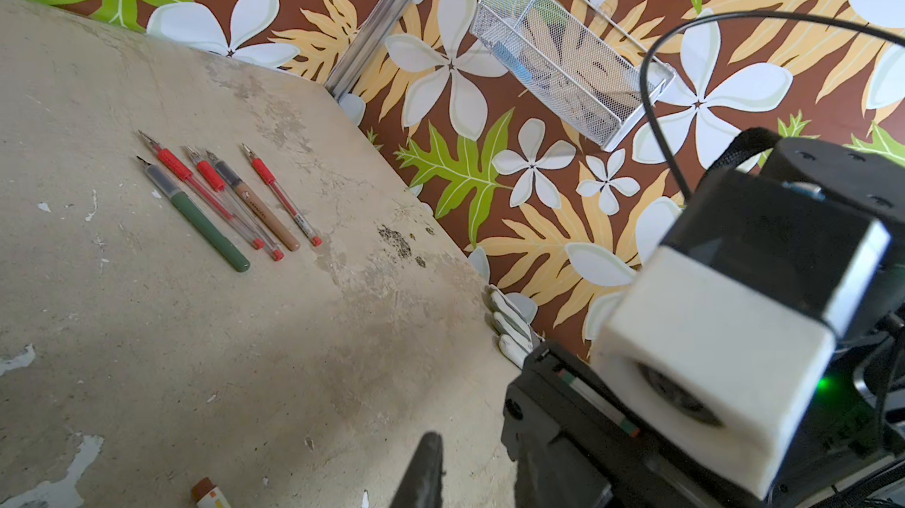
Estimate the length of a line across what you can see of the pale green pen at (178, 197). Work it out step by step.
True span ~ 12.5 cm
Edge pixels: (140, 157), (246, 269)
Apparent span = sqrt((246 - 140)**2 + (269 - 157)**2) = 154 px
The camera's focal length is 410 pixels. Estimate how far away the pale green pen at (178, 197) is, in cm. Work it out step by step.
Depth = focal length * true span / apparent span = 410 * 12.5 / 154 = 33.3 cm
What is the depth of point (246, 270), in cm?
34.2
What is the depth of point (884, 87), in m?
0.54
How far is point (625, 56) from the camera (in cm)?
64.1
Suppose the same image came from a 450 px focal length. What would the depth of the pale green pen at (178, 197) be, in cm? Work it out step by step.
Depth = focal length * true span / apparent span = 450 * 12.5 / 154 = 36.5 cm
